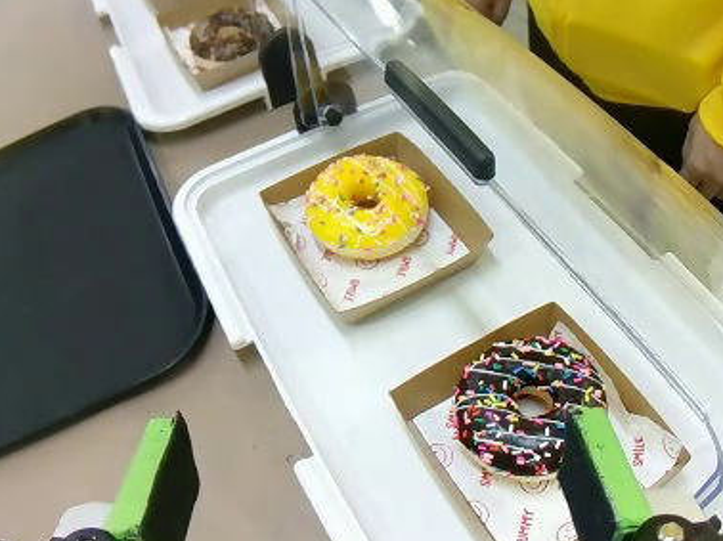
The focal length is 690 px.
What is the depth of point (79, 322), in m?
0.499
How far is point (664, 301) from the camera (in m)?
0.311
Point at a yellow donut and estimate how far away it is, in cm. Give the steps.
Location: (368, 203)
Edges: (306, 207), (427, 207)
Span in the image = 427 − 306 = 121 px
Real span ≈ 9.1 cm
Depth = focal length × real span ÷ span in the image = 690 × 9.1 ÷ 121 = 51.9 cm
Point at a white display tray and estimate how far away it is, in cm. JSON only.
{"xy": [333, 367], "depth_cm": 46.2}
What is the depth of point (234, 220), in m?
0.555
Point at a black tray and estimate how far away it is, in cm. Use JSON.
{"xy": [58, 295], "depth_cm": 51.8}
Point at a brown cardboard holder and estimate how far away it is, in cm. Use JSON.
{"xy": [393, 146], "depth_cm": 57.9}
